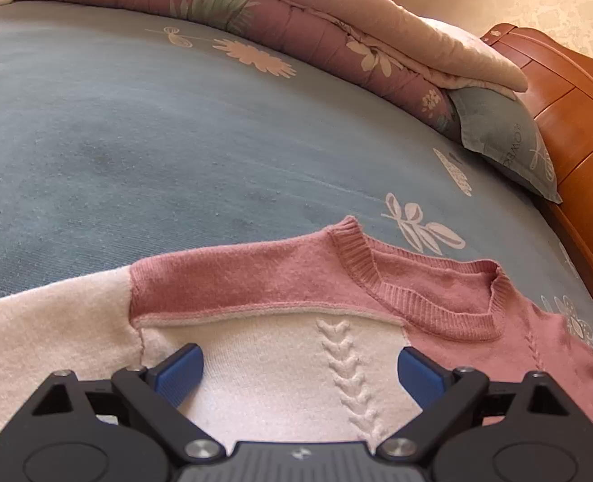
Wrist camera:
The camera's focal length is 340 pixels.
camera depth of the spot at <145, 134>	23.2 cm
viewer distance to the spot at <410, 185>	39.4 cm
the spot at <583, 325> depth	45.0 cm
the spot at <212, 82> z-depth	35.1 cm
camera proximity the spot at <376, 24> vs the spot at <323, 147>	the spot at <323, 147>
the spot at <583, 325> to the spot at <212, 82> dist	73.3 cm
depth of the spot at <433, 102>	72.0 cm
